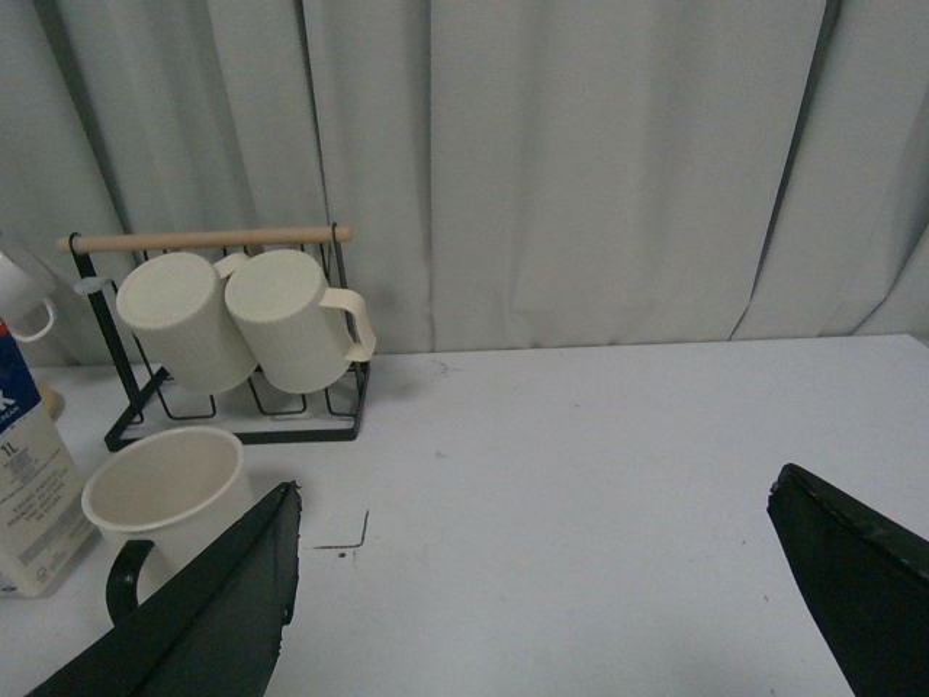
How much is the width of the cup at x=282, y=304, in cm? Tell me briefly. 8.7 cm wide.
How far from the camera would you say the cup at x=282, y=304 is, in cm? Answer in a sentence. I'd estimate 42.6 cm.
